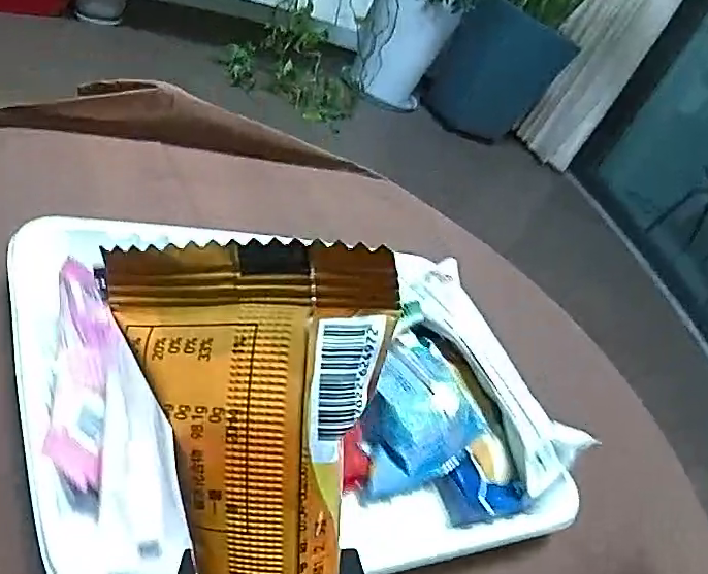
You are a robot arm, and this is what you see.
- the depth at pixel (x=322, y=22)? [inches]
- Its depth is about 74.7 inches.
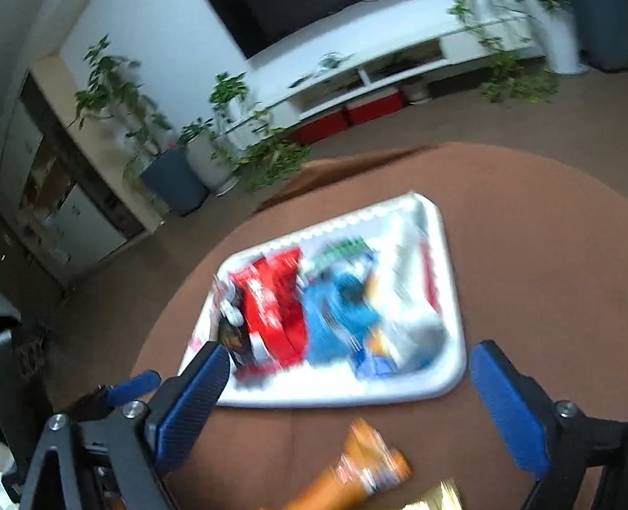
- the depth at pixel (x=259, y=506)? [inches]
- Its depth is about 7.2 inches.
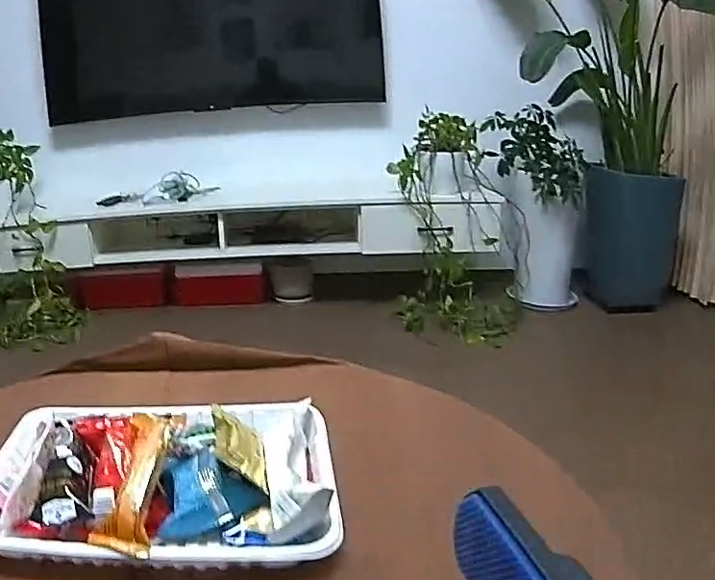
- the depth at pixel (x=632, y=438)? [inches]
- Its depth is about 54.6 inches.
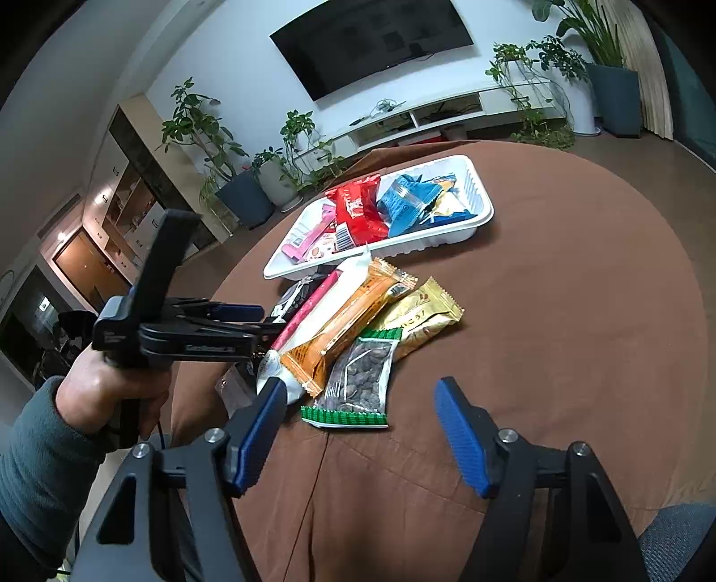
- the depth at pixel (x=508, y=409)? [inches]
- Its depth is about 5.1 inches.
